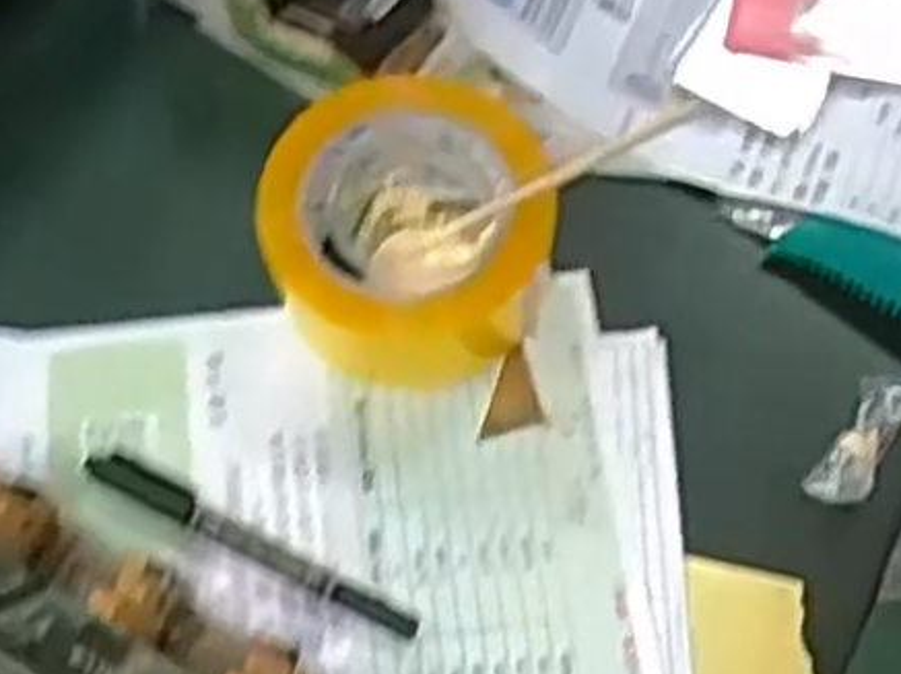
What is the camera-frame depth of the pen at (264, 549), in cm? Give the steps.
Opposite edges: (89, 456), (418, 633)
Real size across the view ≈ 13.9 cm
Size in pixels = √((418 − 89)² + (633 − 456)²) = 374 px
Focal length ≈ 1470 px
Depth = focal length × real size ÷ size in pixels = 1470 × 13.9 ÷ 374 = 54.6 cm
